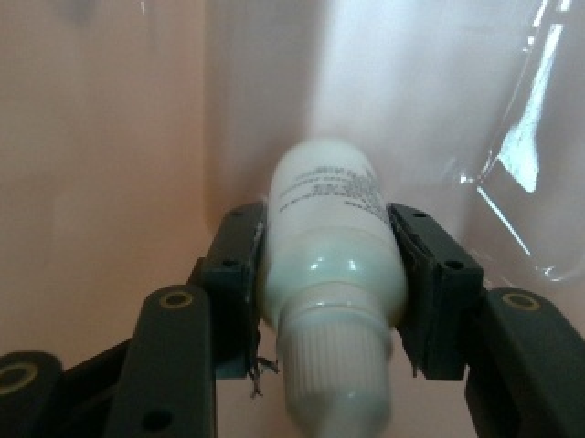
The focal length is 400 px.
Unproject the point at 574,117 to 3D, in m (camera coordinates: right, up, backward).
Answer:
(0.087, 0.031, -0.123)

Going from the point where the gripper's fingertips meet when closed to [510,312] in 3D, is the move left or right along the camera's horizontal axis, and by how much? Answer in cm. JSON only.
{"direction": "right", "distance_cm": 3.1}

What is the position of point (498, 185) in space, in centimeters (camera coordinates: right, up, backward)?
(6.9, 1.1, -13.5)

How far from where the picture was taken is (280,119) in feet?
0.43

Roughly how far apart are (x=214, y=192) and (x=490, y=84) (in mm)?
98

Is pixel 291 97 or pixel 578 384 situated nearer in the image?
pixel 578 384

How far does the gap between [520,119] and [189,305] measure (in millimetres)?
115

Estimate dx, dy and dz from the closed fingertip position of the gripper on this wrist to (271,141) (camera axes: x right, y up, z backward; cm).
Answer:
(-1.4, 3.3, -2.3)

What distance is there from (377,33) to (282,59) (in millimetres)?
29

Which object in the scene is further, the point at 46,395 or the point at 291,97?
the point at 291,97

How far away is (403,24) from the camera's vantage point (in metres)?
0.12

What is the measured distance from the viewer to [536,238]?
14.3cm

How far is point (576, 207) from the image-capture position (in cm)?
13.6

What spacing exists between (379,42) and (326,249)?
75 millimetres

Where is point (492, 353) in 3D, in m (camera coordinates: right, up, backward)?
(0.033, -0.022, -0.066)

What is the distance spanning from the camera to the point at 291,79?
0.413ft

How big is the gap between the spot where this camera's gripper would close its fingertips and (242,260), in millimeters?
37

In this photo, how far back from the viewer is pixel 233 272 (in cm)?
7.6

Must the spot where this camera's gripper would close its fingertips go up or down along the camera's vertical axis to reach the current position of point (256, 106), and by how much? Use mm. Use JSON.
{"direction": "up", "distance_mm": 44}

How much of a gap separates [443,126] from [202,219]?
0.299ft

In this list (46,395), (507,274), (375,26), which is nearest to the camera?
(46,395)

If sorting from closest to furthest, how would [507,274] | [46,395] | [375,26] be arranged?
1. [46,395]
2. [375,26]
3. [507,274]

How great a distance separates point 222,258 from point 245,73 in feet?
0.23

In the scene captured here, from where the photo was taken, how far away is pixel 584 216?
0.451 feet

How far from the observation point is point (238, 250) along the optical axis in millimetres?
83

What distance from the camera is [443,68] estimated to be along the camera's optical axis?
12.1 cm
